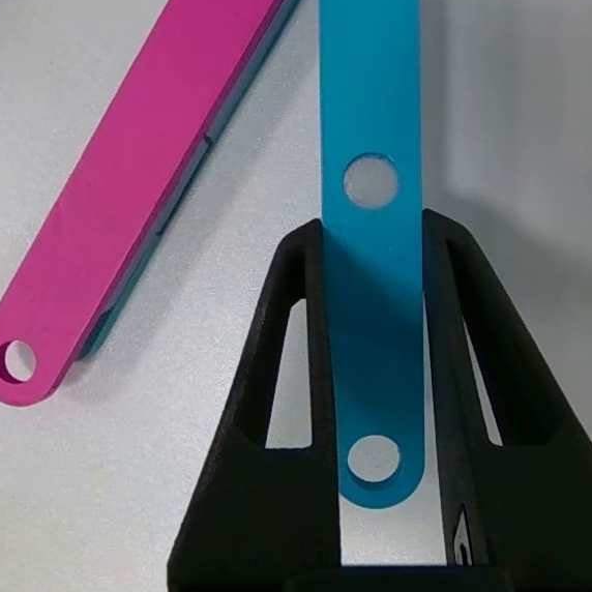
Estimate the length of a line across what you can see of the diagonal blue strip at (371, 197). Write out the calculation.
Physical size: about 1.8 cm
Opposite edges: (321, 199), (422, 197)
Size in pixels = sqrt((422 - 321)^2 + (199 - 197)^2) = 101 px
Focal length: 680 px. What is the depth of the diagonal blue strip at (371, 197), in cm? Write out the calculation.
Distance = focal length * physical size / size in pixels = 680 * 1.8 / 101 = 12.1 cm
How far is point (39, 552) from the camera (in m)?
0.155
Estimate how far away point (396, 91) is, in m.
0.118
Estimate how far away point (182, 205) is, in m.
0.149
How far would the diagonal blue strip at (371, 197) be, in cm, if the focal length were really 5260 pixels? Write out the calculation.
Distance = focal length * physical size / size in pixels = 5260 * 1.8 / 101 = 93.7 cm
